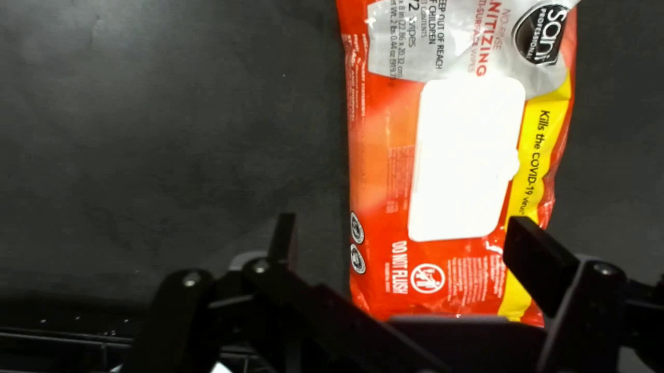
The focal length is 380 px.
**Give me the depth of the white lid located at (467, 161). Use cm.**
23.3 cm.

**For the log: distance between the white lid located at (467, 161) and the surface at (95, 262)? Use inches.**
Roughly 11.6 in.

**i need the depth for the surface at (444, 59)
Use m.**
0.212 m.

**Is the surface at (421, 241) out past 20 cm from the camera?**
Yep

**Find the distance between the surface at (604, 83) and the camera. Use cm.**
Estimated at 27.5 cm.

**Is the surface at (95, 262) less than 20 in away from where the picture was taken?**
Yep

